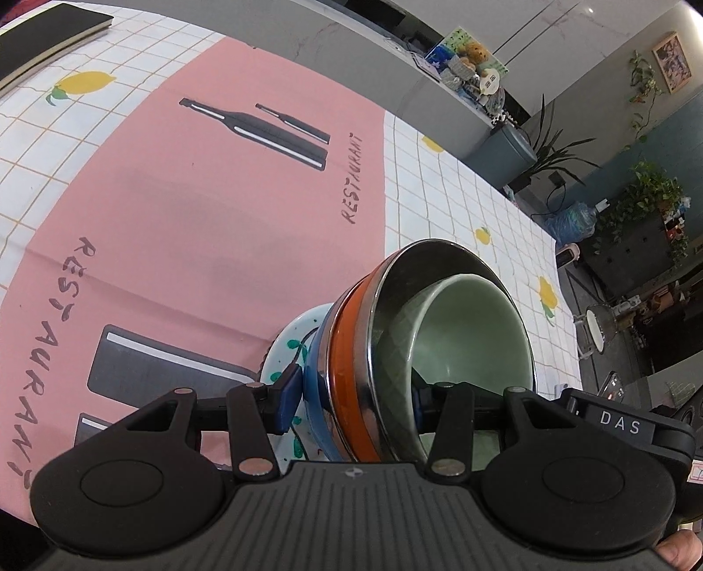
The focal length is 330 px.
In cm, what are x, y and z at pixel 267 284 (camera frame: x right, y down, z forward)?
(-6.3, -0.7, 23.9)

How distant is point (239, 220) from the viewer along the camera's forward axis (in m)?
0.25

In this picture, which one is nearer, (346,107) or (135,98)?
(135,98)

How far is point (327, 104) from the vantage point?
15.74 inches

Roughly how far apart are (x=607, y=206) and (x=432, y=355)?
2599 millimetres

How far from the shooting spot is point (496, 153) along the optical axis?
1347 mm

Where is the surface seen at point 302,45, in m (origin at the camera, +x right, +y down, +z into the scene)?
(-0.211, -1.045, 1.084)

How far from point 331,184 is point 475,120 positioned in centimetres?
141.8

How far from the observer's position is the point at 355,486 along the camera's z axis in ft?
0.18

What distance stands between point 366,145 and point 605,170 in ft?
7.57

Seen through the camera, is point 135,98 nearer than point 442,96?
Yes

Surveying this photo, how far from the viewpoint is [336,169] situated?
344mm

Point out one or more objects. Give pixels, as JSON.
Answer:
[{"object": "shiny steel bowl", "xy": [386, 316]}]

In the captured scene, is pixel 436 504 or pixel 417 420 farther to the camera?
pixel 417 420

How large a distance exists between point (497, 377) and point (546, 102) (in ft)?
6.51

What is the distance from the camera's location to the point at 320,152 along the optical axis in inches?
13.49

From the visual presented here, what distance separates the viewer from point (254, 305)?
22.5 cm

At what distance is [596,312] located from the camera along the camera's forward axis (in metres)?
1.50
